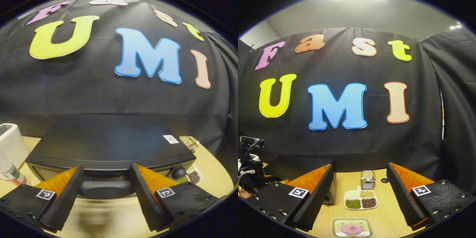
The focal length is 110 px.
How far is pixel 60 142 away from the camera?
0.622ft

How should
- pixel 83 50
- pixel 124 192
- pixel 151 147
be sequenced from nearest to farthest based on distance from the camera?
pixel 124 192
pixel 151 147
pixel 83 50

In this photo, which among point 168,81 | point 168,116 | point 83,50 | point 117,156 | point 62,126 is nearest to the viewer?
point 117,156

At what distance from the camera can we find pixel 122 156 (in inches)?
6.87

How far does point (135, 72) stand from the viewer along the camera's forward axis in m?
0.401

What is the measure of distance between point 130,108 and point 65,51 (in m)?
0.403

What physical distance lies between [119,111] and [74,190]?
401mm

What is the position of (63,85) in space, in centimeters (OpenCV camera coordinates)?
(-22.4, -15.8, 36.8)

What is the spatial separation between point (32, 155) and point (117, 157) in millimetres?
158

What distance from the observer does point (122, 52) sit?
35.6cm

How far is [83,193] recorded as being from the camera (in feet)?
0.374

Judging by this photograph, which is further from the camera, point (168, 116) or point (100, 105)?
point (168, 116)

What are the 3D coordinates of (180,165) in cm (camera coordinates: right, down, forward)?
(13.3, 10.7, 17.3)

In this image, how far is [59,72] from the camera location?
34.0 centimetres

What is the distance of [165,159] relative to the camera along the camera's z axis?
0.567 feet

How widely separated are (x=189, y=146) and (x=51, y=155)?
47.8cm

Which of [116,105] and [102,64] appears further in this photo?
[116,105]

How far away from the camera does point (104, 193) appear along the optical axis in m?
0.120

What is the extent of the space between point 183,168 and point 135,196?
16.7 cm

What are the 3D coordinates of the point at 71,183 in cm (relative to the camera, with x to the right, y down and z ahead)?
(-4.8, 7.8, 8.3)

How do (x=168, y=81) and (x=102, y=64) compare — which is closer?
(x=102, y=64)

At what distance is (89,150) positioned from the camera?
17.9cm

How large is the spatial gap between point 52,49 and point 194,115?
0.840 metres
